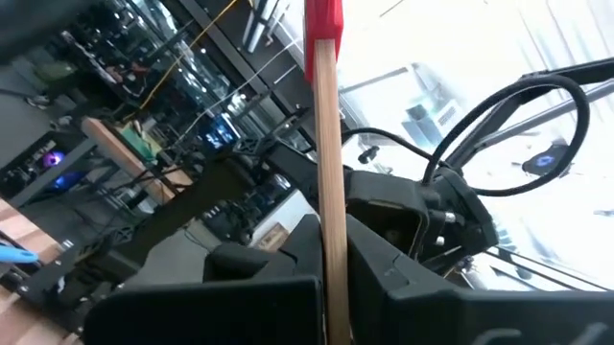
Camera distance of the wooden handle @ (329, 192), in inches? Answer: 3.3 in.
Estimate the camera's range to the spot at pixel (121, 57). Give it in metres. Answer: 3.590 m.
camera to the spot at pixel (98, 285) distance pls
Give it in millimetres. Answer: 532 mm.
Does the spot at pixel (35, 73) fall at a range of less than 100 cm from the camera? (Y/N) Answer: N.
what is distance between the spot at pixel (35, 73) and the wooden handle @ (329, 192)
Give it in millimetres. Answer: 4469 mm.
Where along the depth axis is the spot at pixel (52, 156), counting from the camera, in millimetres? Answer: 2054 mm.
